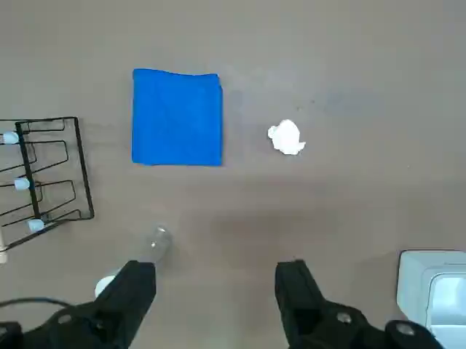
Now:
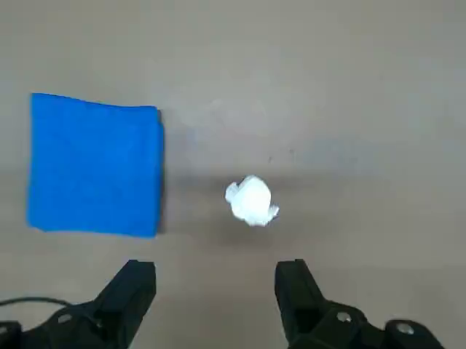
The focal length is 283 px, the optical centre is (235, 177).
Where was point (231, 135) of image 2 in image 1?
[269, 92]
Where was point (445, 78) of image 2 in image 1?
[424, 38]
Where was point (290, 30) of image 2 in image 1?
[308, 12]
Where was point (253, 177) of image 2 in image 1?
[286, 120]
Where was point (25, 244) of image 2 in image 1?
[128, 178]
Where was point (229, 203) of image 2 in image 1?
[271, 138]
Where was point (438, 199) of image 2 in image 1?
[423, 130]
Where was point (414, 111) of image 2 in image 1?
[402, 65]
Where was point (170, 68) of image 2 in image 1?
[224, 46]
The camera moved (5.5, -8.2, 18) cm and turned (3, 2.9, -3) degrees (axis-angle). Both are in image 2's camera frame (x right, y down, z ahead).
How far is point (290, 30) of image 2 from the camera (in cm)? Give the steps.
Same point in image 1: (308, 12)
Lens distortion: small
Without the rotation = (308, 12) rotated by (-3, -2.9, 3) degrees = (299, 37)
Shift in x = 299 − 290 = 9 px, too small to triangulate
Depth by eye ≈ 39.5 cm
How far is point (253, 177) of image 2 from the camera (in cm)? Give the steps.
Same point in image 1: (286, 120)
Lens distortion: small
Without the rotation = (286, 120) rotated by (-3, -2.9, 3) degrees = (273, 138)
Shift in y = 138 − 177 = -39 px
Pixels from centre = 138 − 177 = -39 px
Depth = (focal length × move down − pixels from centre × move ahead) ÷ shift = (283 × (-8.2) − (-39) × 18) ÷ (-39) = (-2320.6 − (-702)) ÷ (-39) = -1618.6 ÷ (-39) = 41.5 cm
